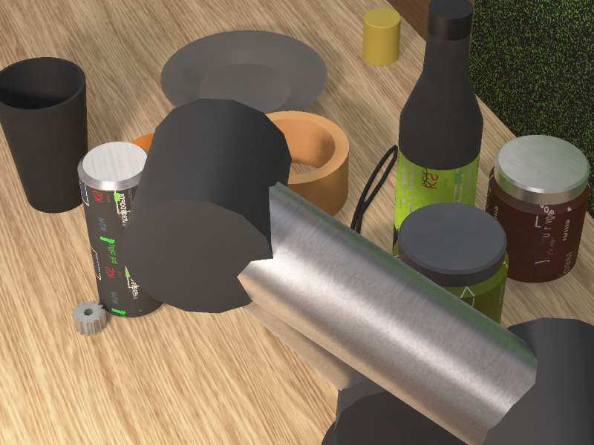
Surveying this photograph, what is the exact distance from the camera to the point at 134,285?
0.885m

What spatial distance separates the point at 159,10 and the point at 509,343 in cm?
74.7

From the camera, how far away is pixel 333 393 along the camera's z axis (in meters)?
0.855

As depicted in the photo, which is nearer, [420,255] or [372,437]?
[372,437]

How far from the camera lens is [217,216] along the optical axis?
1.944ft

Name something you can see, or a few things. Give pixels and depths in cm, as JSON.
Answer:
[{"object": "plate", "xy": [246, 71], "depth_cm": 115.2}]

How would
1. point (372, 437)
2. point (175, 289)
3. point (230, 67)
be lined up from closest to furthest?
point (175, 289), point (372, 437), point (230, 67)

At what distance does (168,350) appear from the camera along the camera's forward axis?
0.887 metres

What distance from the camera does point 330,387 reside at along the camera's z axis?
0.859 meters

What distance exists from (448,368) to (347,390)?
11.1 centimetres

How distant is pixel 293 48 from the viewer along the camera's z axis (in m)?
1.158

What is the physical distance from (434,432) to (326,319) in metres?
0.125

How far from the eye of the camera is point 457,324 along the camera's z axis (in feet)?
1.961

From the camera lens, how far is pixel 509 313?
91.2cm

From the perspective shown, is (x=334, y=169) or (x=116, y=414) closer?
(x=116, y=414)

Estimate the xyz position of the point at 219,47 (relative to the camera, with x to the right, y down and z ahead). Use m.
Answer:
(-0.075, -0.170, 1.166)

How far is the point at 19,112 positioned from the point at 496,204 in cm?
37.0

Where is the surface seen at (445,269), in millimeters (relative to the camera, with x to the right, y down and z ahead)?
(93, 30, 758)
